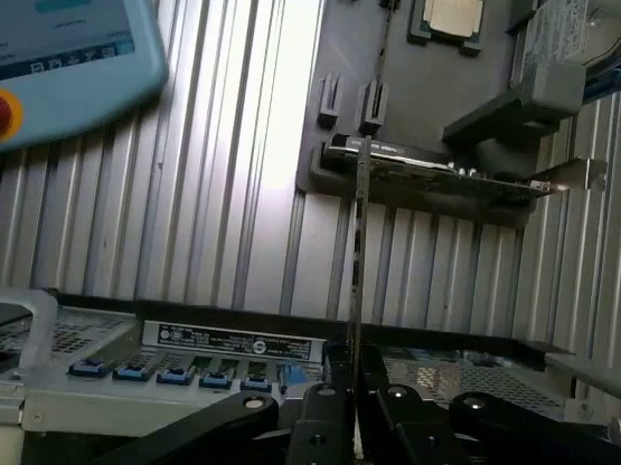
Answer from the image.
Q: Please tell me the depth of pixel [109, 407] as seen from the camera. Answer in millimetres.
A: 193 millimetres
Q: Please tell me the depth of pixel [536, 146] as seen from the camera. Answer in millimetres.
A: 383 millimetres
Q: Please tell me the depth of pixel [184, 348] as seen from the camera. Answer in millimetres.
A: 342 millimetres
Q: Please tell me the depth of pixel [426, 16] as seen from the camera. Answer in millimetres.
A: 359 millimetres
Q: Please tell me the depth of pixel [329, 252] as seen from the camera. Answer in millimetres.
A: 370 millimetres
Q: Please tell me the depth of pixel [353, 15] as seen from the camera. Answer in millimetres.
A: 366 millimetres
